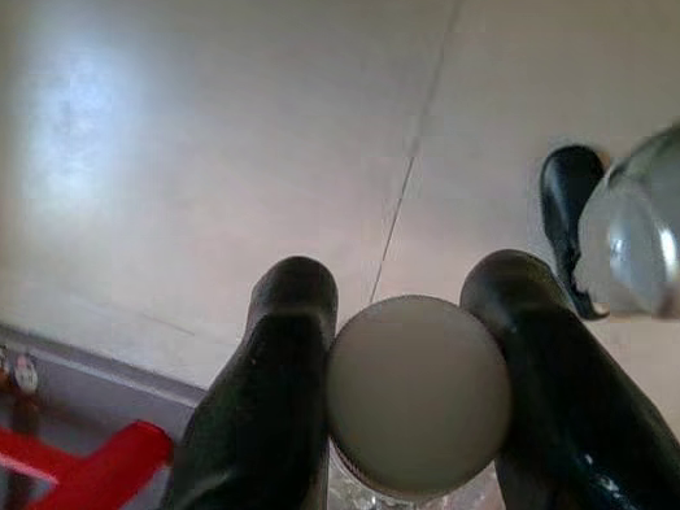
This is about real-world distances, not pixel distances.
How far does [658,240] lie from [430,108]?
390mm

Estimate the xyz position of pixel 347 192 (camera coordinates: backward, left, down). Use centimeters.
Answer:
(-62.6, -0.9, -7.4)

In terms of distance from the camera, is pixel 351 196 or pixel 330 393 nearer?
pixel 330 393

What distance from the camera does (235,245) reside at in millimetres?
680

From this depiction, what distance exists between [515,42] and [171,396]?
652 mm

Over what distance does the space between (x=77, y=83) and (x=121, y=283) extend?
26.5cm

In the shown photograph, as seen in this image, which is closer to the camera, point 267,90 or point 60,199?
point 267,90

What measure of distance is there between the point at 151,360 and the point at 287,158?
1.189 feet

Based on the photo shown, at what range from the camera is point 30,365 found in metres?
0.821

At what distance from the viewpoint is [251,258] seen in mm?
678

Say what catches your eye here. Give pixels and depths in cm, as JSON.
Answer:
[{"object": "bottle", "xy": [419, 404], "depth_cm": 7.2}]

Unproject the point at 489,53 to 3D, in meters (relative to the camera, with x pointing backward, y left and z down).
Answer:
(-0.555, -0.159, -0.214)

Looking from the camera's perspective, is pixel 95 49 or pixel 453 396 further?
pixel 95 49

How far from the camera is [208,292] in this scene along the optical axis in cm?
71.0

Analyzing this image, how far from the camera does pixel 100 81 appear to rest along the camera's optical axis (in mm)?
670

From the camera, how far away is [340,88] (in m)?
0.598

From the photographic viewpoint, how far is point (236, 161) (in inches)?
25.57

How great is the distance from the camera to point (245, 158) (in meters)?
0.645
